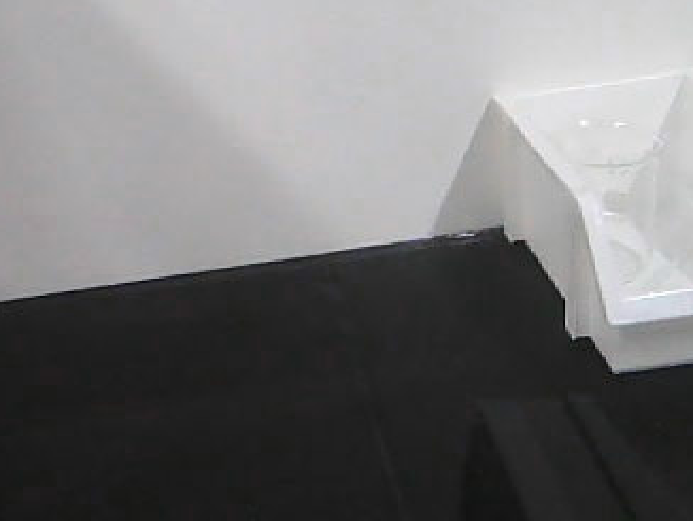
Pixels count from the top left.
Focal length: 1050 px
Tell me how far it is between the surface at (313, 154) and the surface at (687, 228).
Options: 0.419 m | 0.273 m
0.273 m
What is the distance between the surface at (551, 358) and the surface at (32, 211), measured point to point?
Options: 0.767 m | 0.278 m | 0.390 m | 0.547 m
0.390 m
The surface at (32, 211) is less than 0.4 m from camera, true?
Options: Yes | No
No
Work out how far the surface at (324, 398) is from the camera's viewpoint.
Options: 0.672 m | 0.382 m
0.672 m
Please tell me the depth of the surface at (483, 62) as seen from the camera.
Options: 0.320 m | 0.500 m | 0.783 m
0.783 m
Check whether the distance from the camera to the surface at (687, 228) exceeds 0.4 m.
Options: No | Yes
Yes
